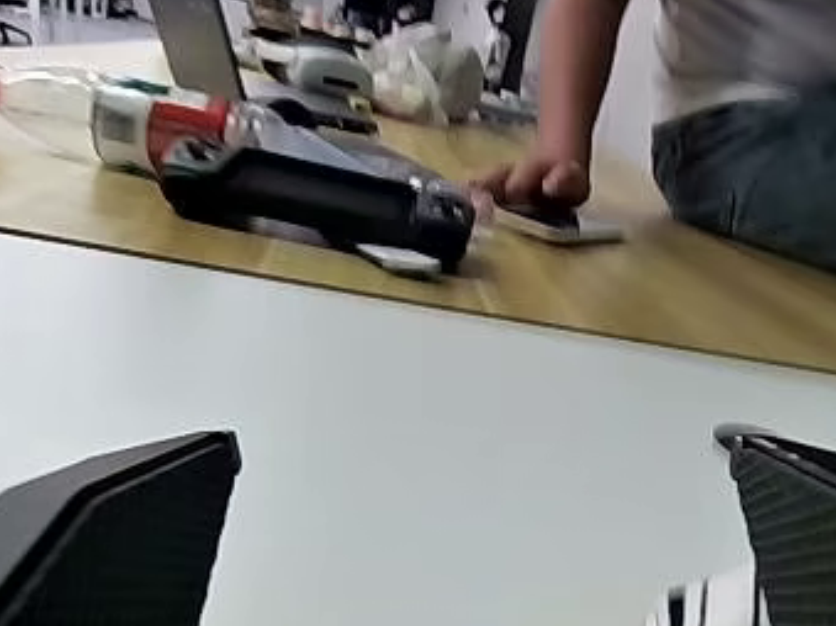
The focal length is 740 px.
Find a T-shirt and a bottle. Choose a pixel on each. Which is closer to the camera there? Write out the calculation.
T-shirt: at (773, 13), depth ~ 84.5 cm
Bottle: at (82, 112), depth ~ 51.2 cm
Depths: 51.2 < 84.5
Closer: bottle
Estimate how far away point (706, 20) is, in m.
0.883
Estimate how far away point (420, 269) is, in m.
0.462
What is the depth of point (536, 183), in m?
0.759
